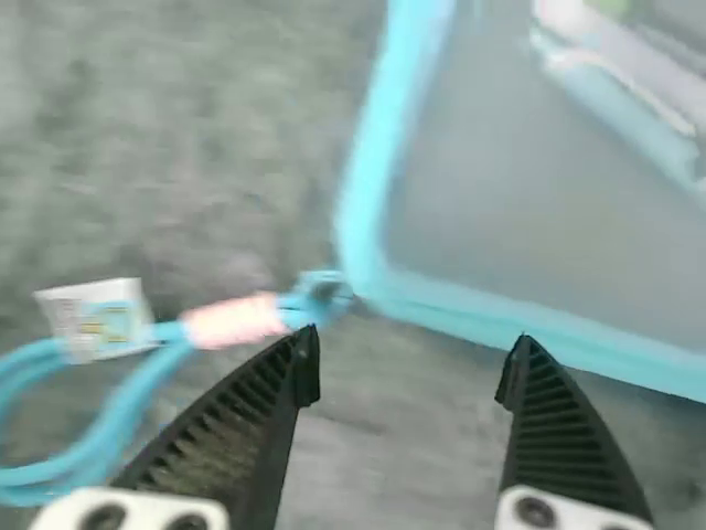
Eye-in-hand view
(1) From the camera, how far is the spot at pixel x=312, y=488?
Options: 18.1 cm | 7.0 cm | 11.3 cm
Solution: 18.1 cm
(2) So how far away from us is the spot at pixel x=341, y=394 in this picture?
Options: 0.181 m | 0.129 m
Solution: 0.181 m
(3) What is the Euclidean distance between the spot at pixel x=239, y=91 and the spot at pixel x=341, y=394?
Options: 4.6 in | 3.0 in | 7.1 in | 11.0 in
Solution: 4.6 in
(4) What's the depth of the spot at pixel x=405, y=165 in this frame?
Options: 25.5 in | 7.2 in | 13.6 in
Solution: 7.2 in
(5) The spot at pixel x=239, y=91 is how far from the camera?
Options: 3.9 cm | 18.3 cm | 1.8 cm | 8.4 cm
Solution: 18.3 cm
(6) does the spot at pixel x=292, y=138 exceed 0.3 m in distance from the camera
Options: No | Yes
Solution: No
